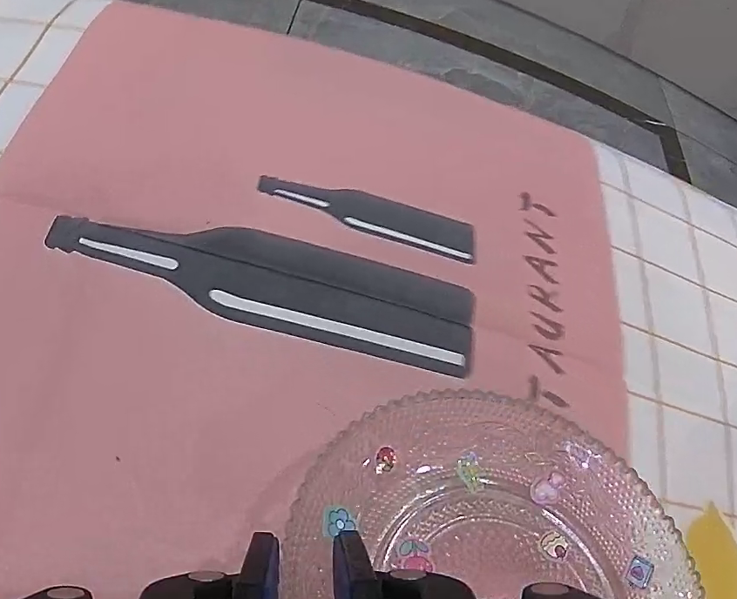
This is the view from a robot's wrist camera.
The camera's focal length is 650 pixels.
Straight-line distance, the surface at 478,338 to the surface at 84,206: 0.169 m.
Straight-line distance, the surface at 564,113 to the surface at 376,98: 0.874 m.
Straight-line distance, the surface at 215,535 to the surface at 20,49: 0.258 m.
Seen from the camera, the surface at 376,98 lies at a depth of 0.330 m.
Seen from the camera, the surface at 564,113 lies at a depth of 1.099 m.
